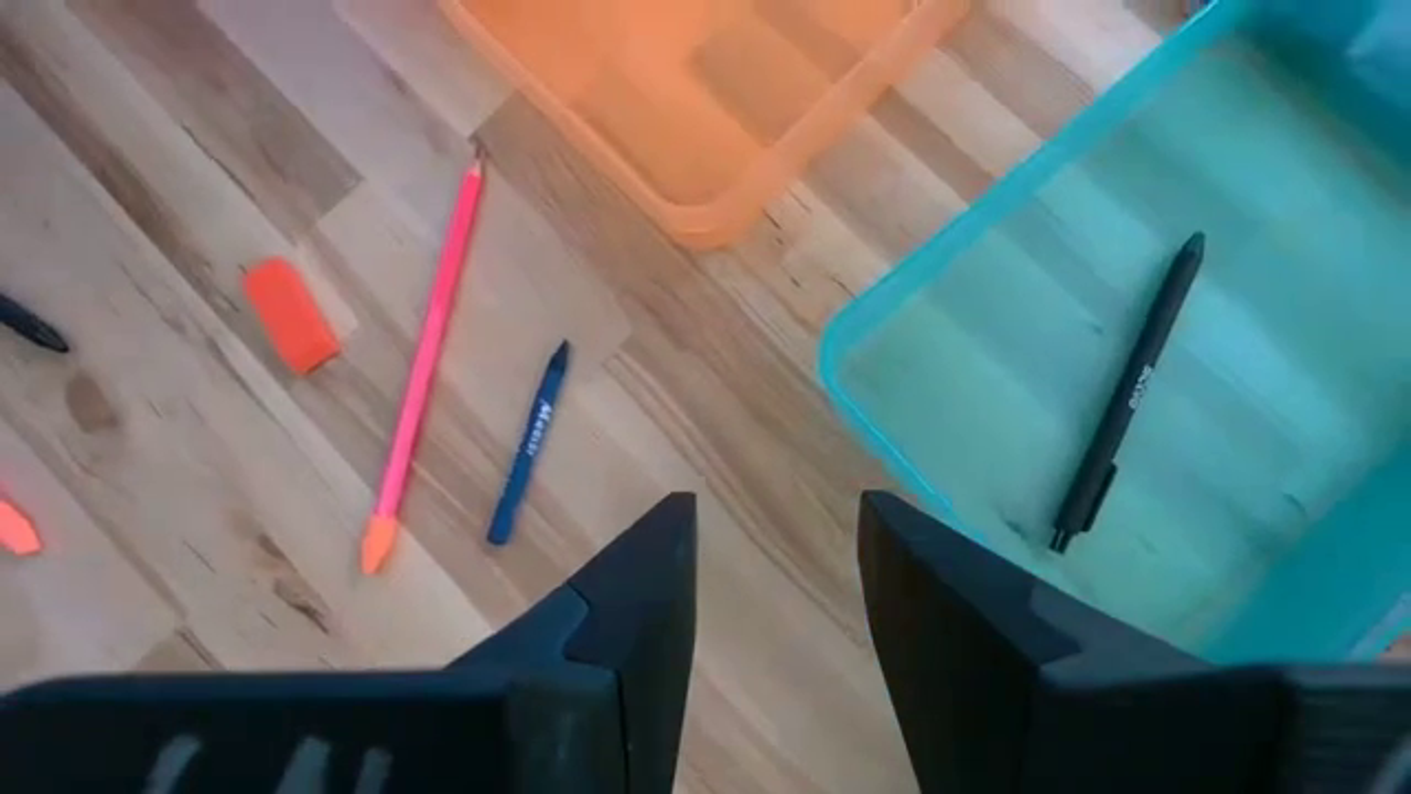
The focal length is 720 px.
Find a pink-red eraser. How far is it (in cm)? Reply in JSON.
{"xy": [289, 314], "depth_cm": 31.1}
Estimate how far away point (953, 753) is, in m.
0.07
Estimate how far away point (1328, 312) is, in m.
0.30
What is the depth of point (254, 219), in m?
0.32
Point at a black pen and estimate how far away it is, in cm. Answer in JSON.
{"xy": [1125, 398], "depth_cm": 28.7}
